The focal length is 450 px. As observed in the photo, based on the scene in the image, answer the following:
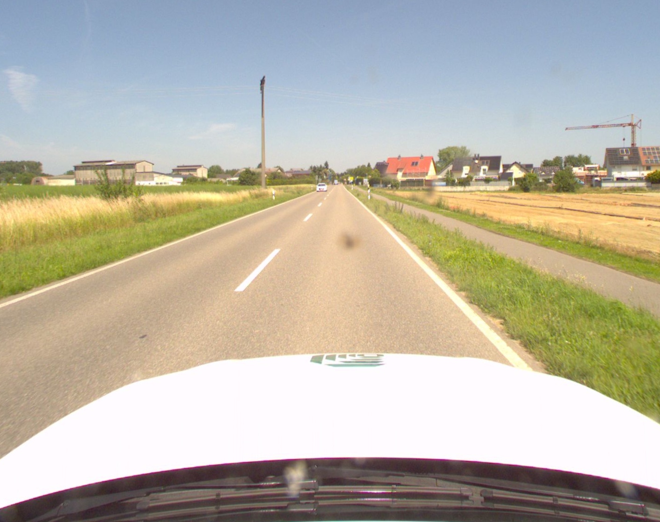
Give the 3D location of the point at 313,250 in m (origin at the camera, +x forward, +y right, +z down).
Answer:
(10.35, -0.37, -0.26)

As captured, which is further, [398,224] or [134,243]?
[398,224]

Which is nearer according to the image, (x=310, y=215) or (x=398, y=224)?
(x=398, y=224)

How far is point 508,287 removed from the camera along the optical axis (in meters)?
5.85

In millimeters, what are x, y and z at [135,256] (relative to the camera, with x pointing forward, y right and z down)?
(10287, -4321, -141)

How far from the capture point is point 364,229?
15021 mm

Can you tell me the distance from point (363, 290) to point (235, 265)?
3.07m

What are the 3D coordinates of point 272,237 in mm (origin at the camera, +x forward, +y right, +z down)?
(12858, -1606, -685)

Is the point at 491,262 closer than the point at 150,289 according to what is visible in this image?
No

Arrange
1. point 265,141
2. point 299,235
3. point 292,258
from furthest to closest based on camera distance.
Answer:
point 265,141, point 299,235, point 292,258

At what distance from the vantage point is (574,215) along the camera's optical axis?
92.4 feet

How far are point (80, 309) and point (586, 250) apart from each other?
41.6ft

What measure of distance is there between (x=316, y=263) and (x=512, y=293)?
13.1 ft

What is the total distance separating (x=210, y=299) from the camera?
6281mm

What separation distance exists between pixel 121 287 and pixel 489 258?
246 inches

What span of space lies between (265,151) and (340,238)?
111 ft

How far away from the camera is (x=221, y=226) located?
17.2m

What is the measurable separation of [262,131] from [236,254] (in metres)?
36.2

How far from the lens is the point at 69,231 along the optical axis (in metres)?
14.1

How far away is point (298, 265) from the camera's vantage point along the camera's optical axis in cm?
861

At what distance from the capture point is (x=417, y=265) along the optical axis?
8527 millimetres

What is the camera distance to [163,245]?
1192 centimetres

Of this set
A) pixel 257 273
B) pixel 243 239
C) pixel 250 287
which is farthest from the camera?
pixel 243 239
